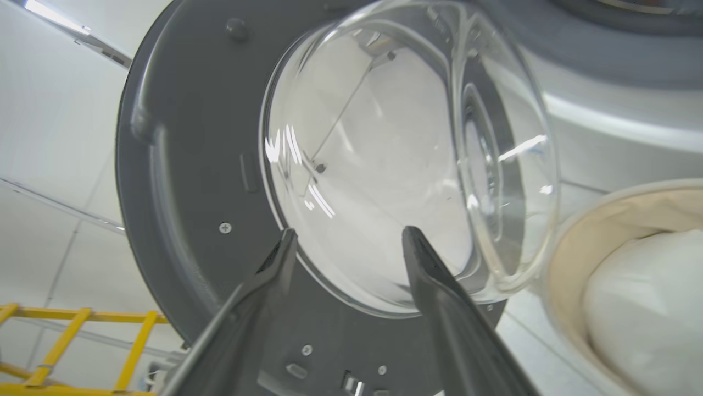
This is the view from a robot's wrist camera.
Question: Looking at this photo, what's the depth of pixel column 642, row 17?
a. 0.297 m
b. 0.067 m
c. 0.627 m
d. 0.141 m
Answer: a.

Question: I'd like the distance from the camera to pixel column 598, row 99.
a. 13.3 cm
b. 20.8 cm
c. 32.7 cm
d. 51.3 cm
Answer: c.

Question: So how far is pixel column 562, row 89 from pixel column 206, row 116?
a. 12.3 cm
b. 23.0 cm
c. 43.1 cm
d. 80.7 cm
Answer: c.

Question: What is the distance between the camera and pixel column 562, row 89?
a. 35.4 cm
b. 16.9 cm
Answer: a.

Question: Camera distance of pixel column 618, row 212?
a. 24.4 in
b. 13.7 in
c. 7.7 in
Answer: b.

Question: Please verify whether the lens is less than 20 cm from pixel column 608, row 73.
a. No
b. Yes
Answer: a.

